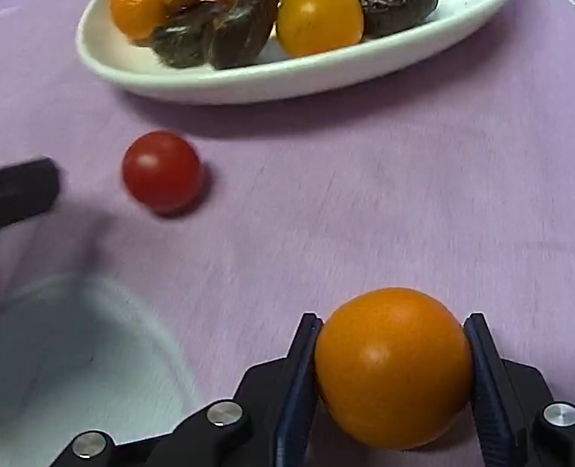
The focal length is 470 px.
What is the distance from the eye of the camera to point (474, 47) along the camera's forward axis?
0.19 m

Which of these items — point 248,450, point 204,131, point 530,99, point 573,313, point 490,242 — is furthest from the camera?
point 204,131

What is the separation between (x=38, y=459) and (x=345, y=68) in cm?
17.7

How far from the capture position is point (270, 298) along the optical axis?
0.478 feet

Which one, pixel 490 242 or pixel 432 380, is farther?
pixel 490 242

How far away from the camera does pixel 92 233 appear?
18.1 cm

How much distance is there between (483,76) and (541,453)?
6.36 inches

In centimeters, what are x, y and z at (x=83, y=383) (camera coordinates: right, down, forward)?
(-7.3, 5.1, 14.5)

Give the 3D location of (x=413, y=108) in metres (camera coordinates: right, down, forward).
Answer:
(0.050, -0.051, 0.178)

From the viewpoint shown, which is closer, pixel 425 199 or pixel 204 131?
pixel 425 199

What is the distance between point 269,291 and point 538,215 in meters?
0.09

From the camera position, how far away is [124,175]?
16.7cm

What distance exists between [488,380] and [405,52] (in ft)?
0.39

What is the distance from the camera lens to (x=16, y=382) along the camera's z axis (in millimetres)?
151

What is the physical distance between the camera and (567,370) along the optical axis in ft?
0.35

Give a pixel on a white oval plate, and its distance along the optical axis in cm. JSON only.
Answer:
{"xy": [317, 83], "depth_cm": 16.2}

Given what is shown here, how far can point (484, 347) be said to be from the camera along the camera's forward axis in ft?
0.32

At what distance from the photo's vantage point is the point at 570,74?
0.542ft

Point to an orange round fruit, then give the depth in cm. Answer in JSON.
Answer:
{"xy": [393, 375], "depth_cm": 9.3}
